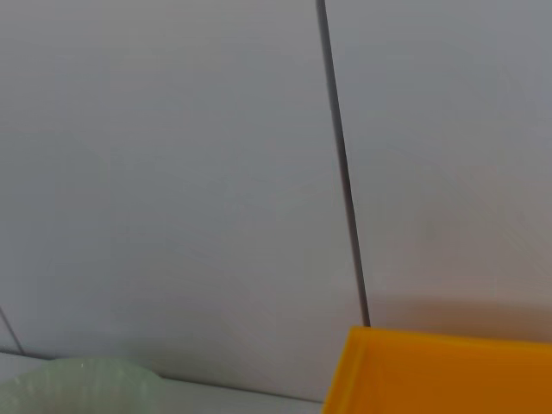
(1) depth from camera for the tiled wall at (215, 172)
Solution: It's 37.0 cm away.
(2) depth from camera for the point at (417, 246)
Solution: It's 34.5 cm away.
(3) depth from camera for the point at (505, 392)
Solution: It's 34.9 cm away.
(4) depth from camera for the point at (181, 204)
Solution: It's 39.7 cm away.
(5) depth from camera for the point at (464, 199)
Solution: It's 31.7 cm away.
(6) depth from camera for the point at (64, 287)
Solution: It's 50.6 cm away.
